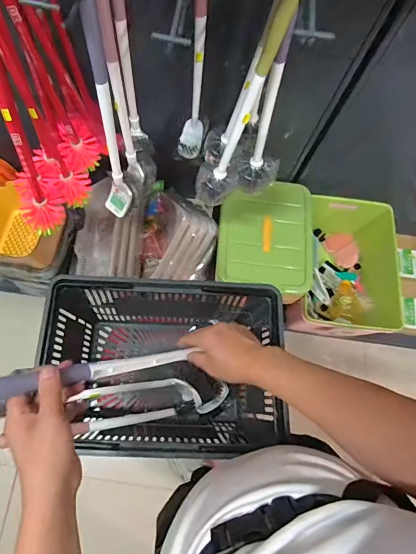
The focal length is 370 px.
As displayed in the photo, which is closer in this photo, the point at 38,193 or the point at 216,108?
the point at 38,193

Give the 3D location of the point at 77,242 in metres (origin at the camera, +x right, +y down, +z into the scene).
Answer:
(-0.442, -0.119, 1.208)

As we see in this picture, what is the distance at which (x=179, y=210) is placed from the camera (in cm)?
106.6

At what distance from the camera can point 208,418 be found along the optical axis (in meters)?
0.888

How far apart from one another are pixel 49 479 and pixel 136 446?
33.3cm

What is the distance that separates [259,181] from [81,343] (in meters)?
0.567

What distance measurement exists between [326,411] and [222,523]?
154 mm

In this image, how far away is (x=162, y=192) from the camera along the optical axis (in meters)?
1.185

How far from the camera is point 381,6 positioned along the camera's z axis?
2.102ft

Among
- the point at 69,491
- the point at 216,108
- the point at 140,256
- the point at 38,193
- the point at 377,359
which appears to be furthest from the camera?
the point at 377,359

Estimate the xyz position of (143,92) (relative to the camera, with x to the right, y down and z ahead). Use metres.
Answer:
(-0.180, -0.514, 0.978)

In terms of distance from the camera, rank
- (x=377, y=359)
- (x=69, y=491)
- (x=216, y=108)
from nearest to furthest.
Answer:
(x=69, y=491) < (x=216, y=108) < (x=377, y=359)

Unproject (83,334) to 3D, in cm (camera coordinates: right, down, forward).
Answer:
(-30.5, 14.0, 88.2)

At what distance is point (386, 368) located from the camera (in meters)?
1.553

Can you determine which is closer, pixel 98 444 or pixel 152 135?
pixel 98 444

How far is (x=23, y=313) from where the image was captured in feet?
5.286

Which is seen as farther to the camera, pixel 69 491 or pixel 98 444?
pixel 98 444

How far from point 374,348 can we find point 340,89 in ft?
3.534

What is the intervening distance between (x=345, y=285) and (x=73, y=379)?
3.542 feet

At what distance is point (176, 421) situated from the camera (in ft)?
2.928

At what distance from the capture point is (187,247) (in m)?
1.100

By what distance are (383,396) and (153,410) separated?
0.653m

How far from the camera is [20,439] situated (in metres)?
0.372
